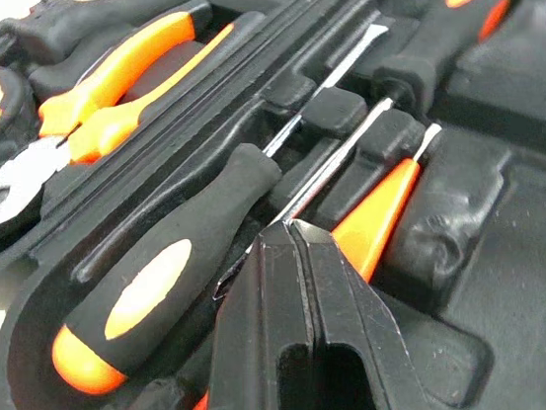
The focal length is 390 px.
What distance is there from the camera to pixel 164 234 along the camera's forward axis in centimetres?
10.7

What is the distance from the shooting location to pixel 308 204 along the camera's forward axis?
0.144 meters

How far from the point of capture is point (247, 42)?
0.149 m

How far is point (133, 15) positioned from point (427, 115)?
0.469ft

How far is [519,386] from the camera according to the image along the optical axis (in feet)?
0.296

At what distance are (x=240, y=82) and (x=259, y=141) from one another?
0.022 metres

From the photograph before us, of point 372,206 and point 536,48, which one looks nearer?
point 372,206

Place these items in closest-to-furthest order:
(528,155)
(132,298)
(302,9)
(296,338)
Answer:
(296,338)
(132,298)
(528,155)
(302,9)

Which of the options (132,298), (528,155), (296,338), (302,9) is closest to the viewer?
(296,338)

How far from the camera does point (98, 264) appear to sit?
116 mm

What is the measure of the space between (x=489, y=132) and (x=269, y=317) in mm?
101

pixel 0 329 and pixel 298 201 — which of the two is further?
pixel 298 201

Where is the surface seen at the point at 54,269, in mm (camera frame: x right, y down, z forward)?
(-69, 20, 120)

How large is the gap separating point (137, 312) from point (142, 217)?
0.030 m

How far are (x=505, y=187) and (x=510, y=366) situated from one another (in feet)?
0.165

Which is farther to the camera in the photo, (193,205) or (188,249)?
(193,205)

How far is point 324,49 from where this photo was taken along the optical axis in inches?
5.99

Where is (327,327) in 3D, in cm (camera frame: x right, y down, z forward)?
(0.9, 2.1, 6.8)

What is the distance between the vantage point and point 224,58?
0.481 ft

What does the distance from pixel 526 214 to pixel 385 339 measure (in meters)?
0.066

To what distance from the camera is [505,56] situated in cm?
13.3

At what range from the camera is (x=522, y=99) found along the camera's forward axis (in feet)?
0.400

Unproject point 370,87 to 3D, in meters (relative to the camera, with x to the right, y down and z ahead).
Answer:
(0.035, -0.043, 0.145)
